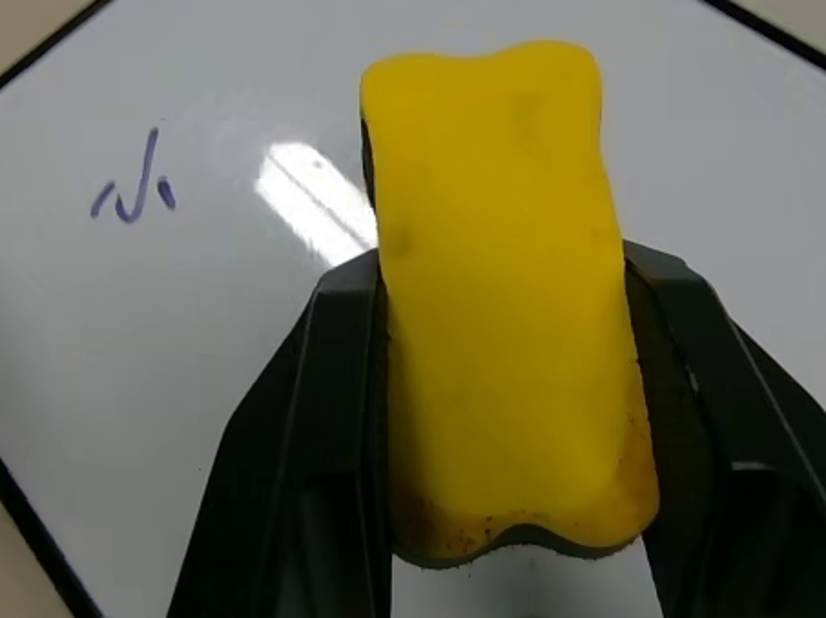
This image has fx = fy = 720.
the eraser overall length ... 62 mm.
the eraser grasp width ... 28 mm.
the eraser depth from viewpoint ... 81 mm.
